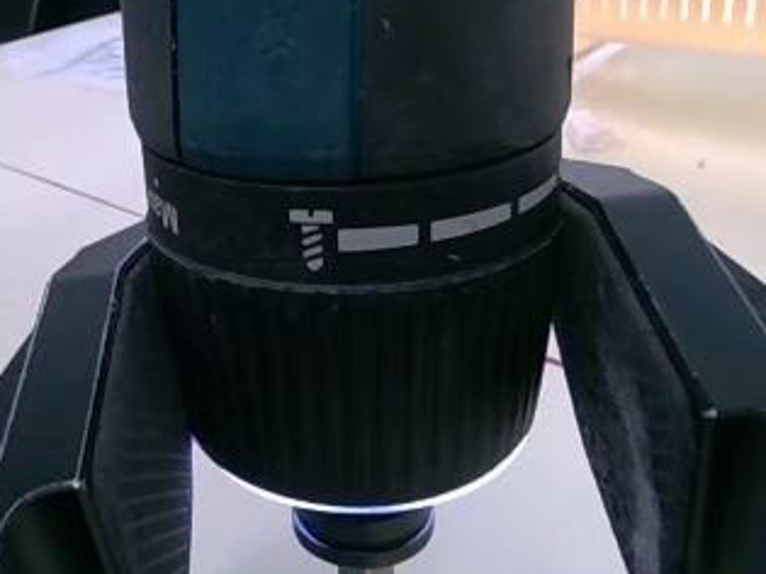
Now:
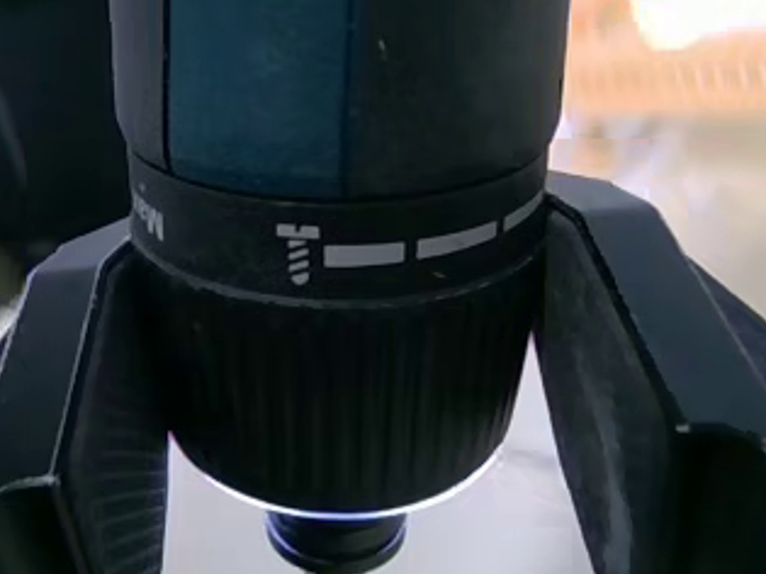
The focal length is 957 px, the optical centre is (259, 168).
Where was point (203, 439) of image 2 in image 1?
on the gripper
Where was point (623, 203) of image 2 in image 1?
on the gripper
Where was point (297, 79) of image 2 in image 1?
moved
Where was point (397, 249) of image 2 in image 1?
moved
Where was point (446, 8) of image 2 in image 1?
on the gripper
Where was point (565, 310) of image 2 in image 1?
on the gripper
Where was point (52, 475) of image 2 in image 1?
on the gripper
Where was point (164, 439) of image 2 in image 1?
on the gripper
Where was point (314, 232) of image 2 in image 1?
moved
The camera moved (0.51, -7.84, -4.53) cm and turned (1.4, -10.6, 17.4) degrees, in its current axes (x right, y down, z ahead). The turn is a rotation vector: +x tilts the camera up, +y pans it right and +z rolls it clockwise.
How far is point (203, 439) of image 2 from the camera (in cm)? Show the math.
Match in image 1: it moves with the camera, so can't triangulate
Depth by eye ≈ 8.6 cm
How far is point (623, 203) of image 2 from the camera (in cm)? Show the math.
Match in image 1: it moves with the camera, so can't triangulate
Depth by eye ≈ 8.1 cm
